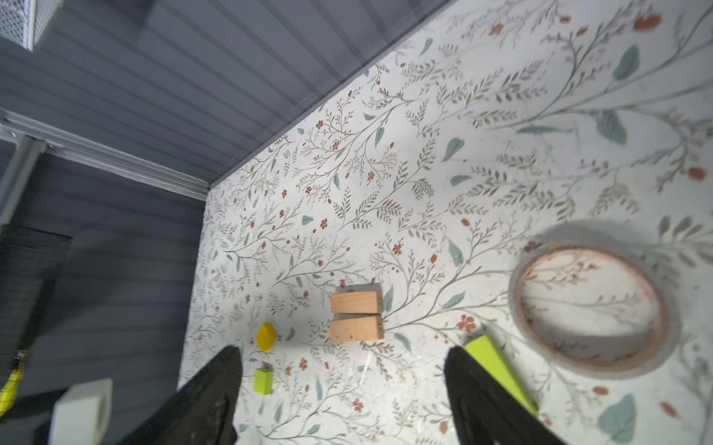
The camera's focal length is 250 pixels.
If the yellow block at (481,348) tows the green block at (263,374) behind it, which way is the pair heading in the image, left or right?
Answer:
right
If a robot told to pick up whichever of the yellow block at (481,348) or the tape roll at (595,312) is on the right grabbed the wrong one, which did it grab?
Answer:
the yellow block
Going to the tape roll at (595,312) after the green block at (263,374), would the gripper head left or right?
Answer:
right
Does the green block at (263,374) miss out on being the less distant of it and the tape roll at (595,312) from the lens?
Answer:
yes
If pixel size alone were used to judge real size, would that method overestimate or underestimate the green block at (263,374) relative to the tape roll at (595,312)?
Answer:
underestimate
